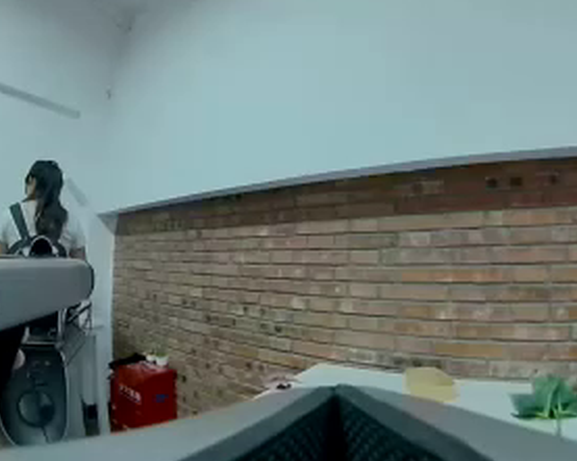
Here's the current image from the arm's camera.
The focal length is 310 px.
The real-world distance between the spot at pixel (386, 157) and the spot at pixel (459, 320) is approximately 558 mm.
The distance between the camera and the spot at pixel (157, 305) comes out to 1759 mm.
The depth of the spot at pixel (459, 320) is 861 mm.
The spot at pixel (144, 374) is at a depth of 1510 mm.
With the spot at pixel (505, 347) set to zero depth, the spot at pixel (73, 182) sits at 1266 mm.
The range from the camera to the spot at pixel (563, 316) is 682 mm.
